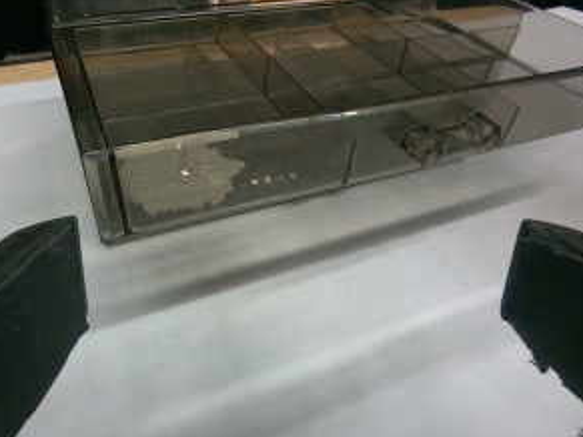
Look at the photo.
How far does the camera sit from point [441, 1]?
22.9 cm

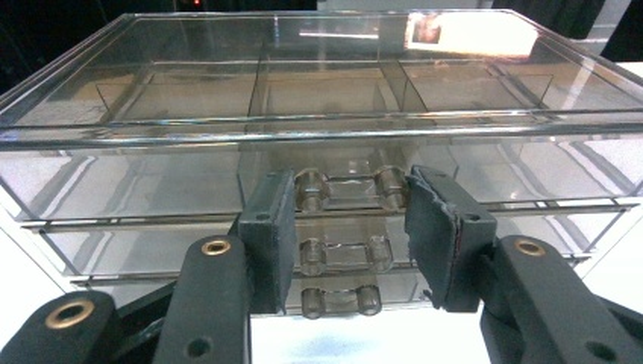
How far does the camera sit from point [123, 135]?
8.2 cm

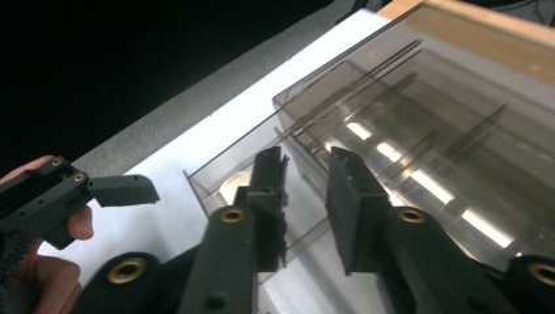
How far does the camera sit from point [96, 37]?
89.3 cm

